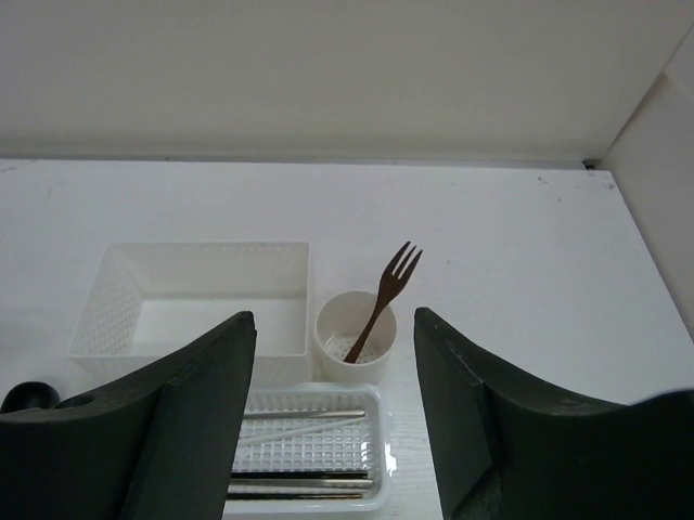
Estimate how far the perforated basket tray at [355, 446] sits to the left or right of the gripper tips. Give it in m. right: 0.011 m
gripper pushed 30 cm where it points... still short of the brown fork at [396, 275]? no
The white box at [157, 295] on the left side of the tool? yes
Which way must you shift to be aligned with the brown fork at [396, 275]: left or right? right
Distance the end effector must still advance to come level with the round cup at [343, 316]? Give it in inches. 6.2 in
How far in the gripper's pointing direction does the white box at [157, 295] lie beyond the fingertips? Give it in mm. 203 mm
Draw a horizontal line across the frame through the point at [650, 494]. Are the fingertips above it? yes
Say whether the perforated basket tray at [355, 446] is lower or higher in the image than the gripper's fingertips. lower
